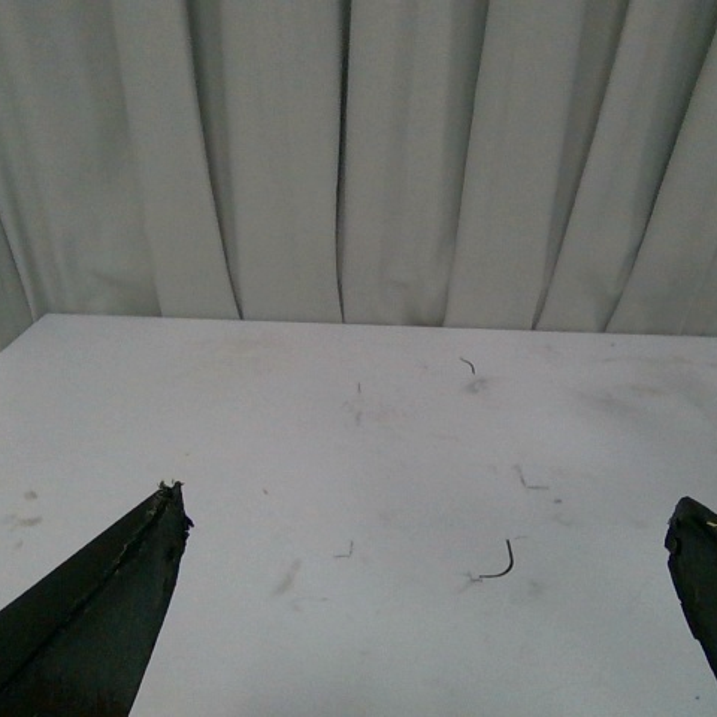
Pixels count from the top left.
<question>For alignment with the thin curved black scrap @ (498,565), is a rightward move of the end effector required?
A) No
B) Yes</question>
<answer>B</answer>
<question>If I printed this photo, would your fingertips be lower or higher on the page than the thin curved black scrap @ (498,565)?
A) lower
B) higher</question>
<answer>B</answer>
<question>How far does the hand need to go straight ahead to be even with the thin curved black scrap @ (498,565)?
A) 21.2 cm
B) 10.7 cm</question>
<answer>A</answer>
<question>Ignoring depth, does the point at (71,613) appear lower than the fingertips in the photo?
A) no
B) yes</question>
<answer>B</answer>
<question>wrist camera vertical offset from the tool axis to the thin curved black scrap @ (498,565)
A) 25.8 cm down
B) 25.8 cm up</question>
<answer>A</answer>
